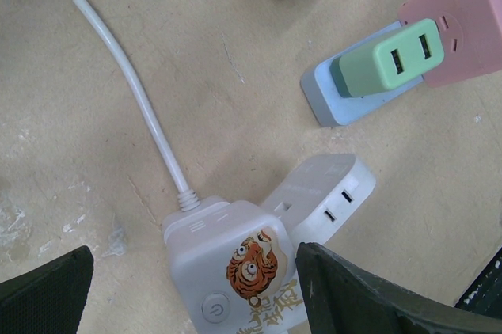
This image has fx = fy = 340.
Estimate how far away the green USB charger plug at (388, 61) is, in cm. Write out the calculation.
Actual size ~ 2.8 cm
Edge pixels: (378, 37), (399, 86)
Size in pixels = sqrt((399 - 378)**2 + (86 - 37)**2) = 53 px
Distance from the camera = focal length * actual size / size in pixels = 340 * 2.8 / 53 = 18.0 cm
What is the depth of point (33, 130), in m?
0.22
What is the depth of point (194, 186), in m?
0.24
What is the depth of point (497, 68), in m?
0.18
